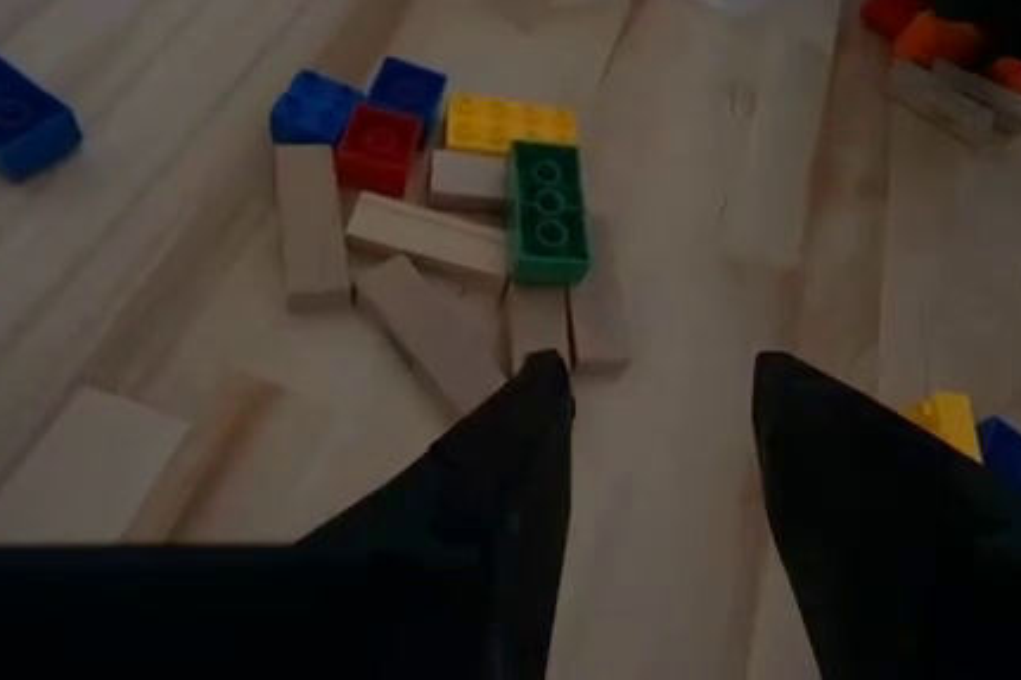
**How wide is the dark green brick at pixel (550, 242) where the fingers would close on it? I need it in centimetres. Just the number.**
3.3

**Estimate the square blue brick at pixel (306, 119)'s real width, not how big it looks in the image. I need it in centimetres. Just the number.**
3.1

